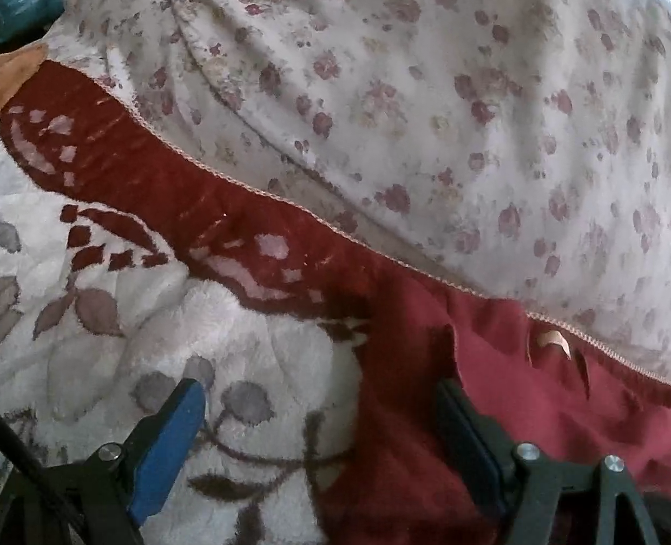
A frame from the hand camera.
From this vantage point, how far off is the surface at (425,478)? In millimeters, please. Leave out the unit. 122
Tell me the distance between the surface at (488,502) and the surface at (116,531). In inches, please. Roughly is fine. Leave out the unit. 3
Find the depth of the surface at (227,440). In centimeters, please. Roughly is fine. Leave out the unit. 14
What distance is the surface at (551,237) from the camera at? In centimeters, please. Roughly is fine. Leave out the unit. 28
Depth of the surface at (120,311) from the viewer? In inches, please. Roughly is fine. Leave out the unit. 7
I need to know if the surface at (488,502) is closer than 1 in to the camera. No.
